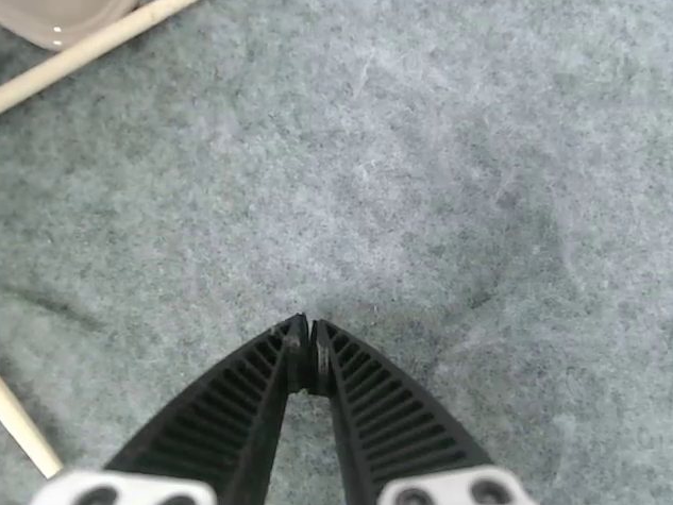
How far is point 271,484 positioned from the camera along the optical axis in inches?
5.32

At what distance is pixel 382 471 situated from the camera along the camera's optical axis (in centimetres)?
8.0

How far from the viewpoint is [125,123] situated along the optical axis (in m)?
0.152

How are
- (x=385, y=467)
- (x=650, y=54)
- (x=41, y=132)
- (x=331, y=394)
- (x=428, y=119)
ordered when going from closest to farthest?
(x=385, y=467) → (x=331, y=394) → (x=41, y=132) → (x=428, y=119) → (x=650, y=54)

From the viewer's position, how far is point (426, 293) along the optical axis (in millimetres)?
155

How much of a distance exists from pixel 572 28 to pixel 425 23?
6.1cm

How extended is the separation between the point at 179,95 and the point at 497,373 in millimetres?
136

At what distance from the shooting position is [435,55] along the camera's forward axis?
0.575 feet

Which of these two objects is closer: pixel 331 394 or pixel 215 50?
pixel 331 394

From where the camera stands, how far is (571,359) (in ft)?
0.514

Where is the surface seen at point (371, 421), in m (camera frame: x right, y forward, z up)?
(0.007, 0.092, -0.033)

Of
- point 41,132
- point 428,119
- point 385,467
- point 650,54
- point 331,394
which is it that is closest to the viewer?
point 385,467

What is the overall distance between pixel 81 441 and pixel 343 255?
90mm

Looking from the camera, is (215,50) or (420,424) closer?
(420,424)

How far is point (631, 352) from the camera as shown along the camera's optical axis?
0.528 feet

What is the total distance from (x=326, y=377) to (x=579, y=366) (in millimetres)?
92

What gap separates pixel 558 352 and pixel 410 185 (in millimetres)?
74

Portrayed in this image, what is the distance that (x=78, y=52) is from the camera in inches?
5.89

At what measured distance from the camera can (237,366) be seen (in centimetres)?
10.7

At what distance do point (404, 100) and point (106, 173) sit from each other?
0.331ft

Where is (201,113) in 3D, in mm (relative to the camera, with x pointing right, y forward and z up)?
(-44, 157, 45)

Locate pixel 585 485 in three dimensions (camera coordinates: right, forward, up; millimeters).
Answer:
(78, 149, -73)

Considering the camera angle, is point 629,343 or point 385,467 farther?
point 629,343
